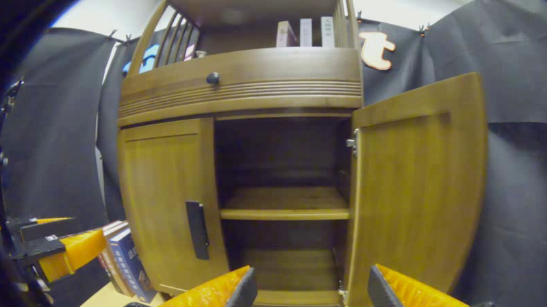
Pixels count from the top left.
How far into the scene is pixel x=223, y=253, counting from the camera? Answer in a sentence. The camera's distance to pixel x=223, y=253 comes out to 44.0 centimeters.
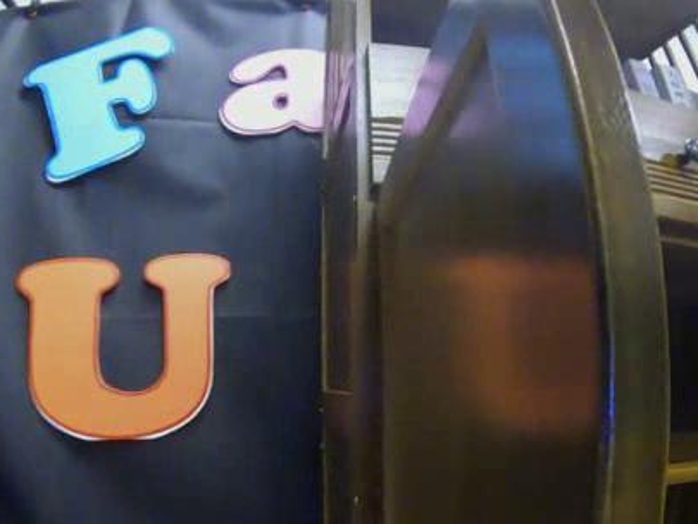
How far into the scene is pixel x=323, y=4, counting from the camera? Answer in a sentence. The camera's distance to pixel x=323, y=4 comes out to 104.3 centimeters.
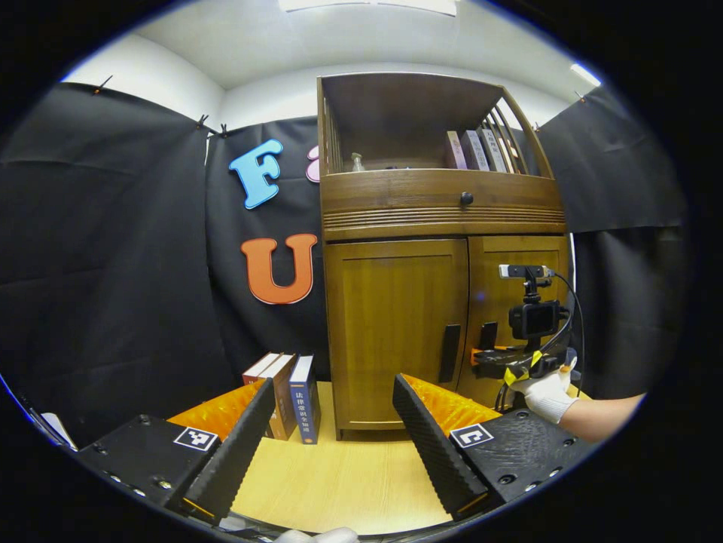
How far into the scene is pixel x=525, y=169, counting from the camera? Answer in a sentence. The camera's distance to pixel x=525, y=169 comes out to 53.7 centimeters.
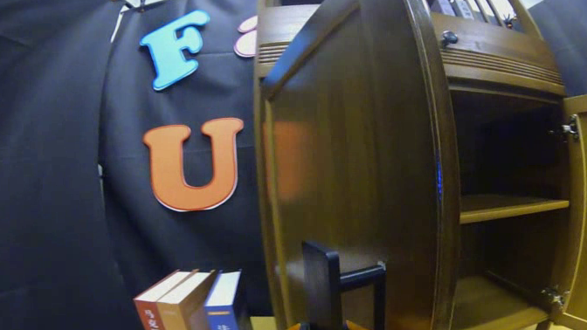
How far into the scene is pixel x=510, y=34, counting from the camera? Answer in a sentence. The camera's distance to pixel x=510, y=34 comes out to 35.8 centimeters.
